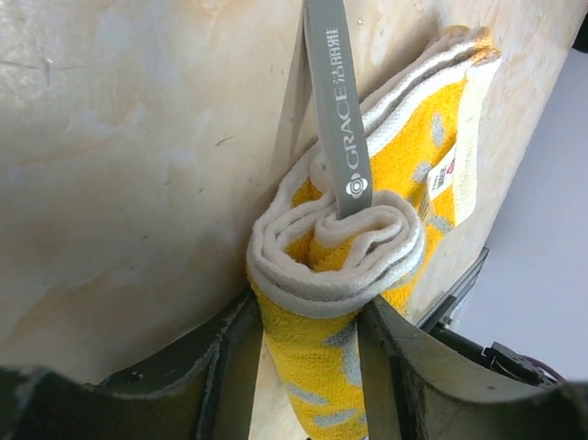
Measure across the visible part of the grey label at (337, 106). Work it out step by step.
True size ≈ 1.3 cm
Endpoints: (316, 110), (358, 103)
Size in pixels = √((358 − 316)² + (110 − 103)²) = 43 px
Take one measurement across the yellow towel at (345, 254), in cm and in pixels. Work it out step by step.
True size ≈ 15.4 cm
Endpoints: (284, 383), (455, 27)
Size in pixels = √((455 − 284)² + (383 − 27)²) = 395 px
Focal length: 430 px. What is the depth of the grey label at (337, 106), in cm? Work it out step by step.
Distance = focal length × true size ÷ size in pixels = 430 × 1.3 ÷ 43 = 13.0 cm
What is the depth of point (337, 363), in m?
0.15
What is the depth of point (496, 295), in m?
0.79
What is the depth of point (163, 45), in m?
0.08
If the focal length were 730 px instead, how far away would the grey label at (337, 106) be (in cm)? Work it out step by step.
Distance = focal length × true size ÷ size in pixels = 730 × 1.3 ÷ 43 = 22.1 cm
